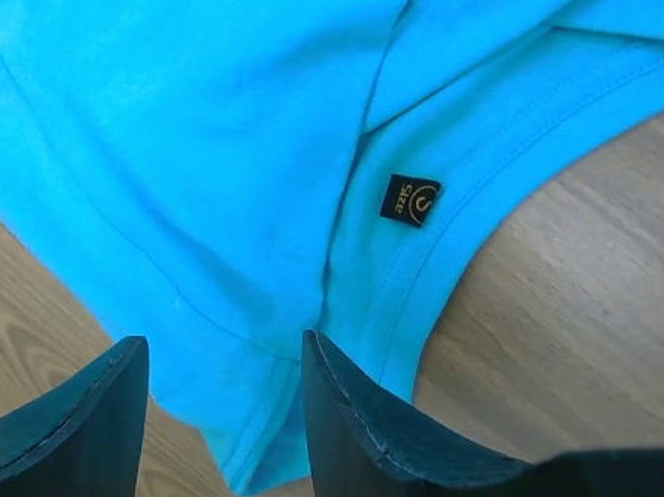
To bring the cloth at pixel (183,91) to the middle of the view, should the image content be dragged right or left? Right.
In the camera's view, which direction should the gripper travel to get farther from the small dark label at pixel (409,198), left or right? Left.
